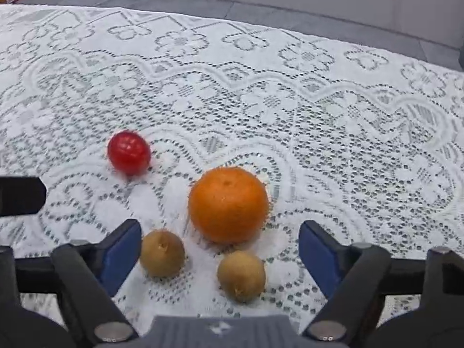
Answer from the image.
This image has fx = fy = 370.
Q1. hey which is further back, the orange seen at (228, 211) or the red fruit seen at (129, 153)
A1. red fruit

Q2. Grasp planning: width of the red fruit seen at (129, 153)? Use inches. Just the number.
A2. 1.4

